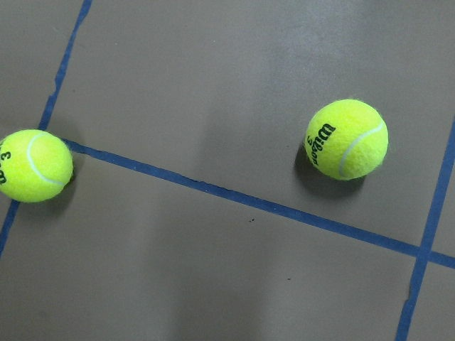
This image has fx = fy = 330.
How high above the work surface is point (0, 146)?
6.0 centimeters

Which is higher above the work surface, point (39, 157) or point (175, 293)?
point (39, 157)

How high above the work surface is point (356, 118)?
6.3 centimeters

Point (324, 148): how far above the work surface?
5.4 centimeters

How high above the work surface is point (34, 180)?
5.5 centimeters

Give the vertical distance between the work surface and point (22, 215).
0.0 centimeters

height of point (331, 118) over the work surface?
5.8 centimeters

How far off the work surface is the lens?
32.4 centimeters

